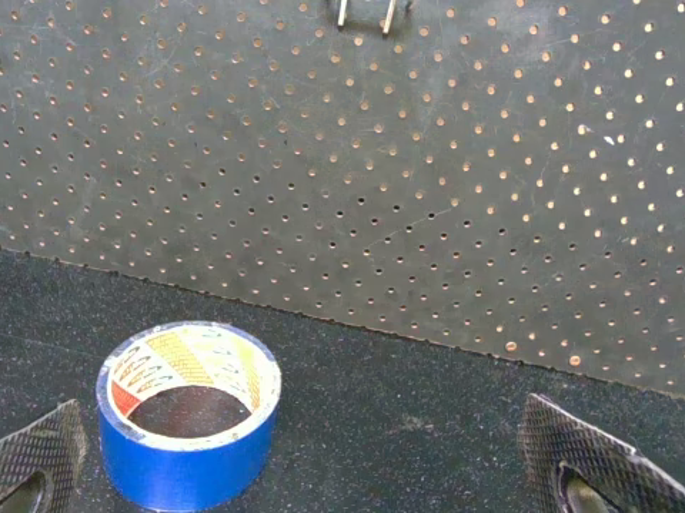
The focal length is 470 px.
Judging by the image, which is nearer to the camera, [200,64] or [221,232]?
[200,64]

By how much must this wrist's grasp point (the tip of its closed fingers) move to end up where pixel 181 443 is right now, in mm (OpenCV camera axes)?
(-63, 51, 101)

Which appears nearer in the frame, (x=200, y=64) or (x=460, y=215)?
(x=200, y=64)

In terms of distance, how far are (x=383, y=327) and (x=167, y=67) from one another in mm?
248

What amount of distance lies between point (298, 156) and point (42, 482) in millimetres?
273

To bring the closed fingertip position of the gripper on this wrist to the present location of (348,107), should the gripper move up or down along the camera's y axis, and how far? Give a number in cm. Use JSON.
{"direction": "up", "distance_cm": 13.0}

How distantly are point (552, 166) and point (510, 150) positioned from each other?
3.0 centimetres

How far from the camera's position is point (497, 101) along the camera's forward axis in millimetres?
306

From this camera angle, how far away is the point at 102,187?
1.127 ft

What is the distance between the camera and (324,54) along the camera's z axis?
29.9 cm

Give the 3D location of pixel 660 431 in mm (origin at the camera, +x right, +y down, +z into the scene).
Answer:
(224, 124, 349)

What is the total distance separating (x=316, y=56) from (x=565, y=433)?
10.75 inches

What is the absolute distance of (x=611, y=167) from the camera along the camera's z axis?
31.9 cm

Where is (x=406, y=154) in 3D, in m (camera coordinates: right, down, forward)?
(0.042, -0.069, 0.322)

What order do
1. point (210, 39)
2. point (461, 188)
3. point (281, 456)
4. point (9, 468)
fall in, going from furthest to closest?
1. point (461, 188)
2. point (210, 39)
3. point (281, 456)
4. point (9, 468)

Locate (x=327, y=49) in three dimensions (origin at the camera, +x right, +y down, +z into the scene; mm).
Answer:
(-10, -132, 298)

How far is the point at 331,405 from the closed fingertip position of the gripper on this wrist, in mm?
216

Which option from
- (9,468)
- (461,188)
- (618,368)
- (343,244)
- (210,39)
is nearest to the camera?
(9,468)

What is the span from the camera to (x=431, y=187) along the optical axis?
0.330 m

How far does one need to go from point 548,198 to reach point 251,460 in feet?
0.829

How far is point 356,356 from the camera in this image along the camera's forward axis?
34.9 cm

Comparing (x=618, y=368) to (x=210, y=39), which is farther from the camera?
(x=618, y=368)

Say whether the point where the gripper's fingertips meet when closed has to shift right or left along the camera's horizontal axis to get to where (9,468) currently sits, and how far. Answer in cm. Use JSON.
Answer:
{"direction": "left", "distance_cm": 4.4}

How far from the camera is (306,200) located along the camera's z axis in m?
0.339

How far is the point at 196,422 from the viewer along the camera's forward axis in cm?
26.8

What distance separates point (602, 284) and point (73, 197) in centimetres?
40.2

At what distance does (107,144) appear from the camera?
1.080ft
